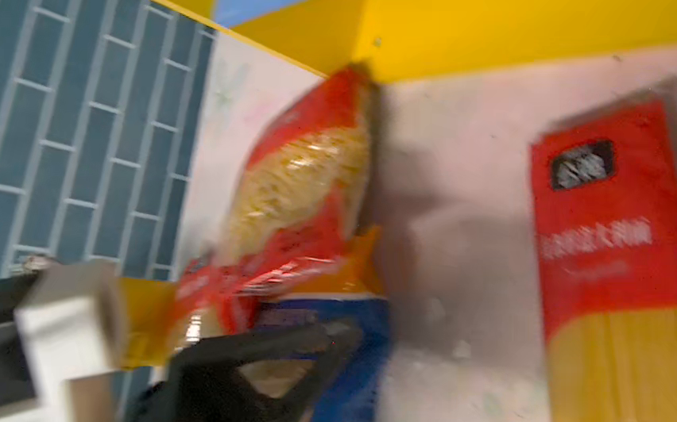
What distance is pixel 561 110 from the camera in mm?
328

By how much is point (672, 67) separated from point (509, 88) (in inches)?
4.35

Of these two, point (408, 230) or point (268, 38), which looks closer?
point (408, 230)

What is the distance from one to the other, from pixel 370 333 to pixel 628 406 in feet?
0.617

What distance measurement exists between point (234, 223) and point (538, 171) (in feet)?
0.859

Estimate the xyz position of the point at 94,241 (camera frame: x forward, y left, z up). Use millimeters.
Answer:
(773, 313, -35)

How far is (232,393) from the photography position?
255mm

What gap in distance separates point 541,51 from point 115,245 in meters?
0.638

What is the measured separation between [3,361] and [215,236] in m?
0.510

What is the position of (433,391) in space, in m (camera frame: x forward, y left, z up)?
(0.372, -0.069, -0.116)

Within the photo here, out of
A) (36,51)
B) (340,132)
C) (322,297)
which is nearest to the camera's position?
(322,297)

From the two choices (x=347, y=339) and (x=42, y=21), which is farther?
(x=42, y=21)

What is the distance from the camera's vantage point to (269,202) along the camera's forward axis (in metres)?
0.462

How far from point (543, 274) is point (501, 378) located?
76mm

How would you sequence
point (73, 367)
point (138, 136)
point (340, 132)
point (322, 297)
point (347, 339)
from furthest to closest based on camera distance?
1. point (138, 136)
2. point (340, 132)
3. point (322, 297)
4. point (347, 339)
5. point (73, 367)

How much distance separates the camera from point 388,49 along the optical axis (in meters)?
0.459

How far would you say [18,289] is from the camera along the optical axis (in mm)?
184

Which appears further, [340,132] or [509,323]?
[340,132]

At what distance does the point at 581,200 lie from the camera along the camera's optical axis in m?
0.276

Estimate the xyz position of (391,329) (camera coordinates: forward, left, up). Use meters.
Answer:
(0.414, -0.044, -0.084)

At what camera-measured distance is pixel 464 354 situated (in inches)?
14.03

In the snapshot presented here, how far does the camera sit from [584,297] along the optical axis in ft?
0.871

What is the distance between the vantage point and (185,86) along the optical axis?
84.5 centimetres
